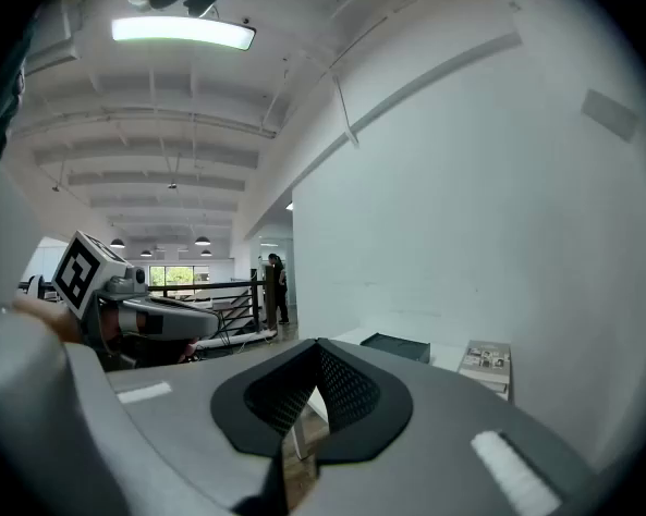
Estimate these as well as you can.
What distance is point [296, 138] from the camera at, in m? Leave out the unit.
1.675
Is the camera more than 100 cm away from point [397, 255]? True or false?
false
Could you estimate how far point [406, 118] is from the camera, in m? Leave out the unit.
0.703
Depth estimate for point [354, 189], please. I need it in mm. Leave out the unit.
1054
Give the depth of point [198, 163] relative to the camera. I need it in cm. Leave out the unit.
278.9
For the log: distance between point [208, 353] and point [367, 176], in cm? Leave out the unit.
271.1
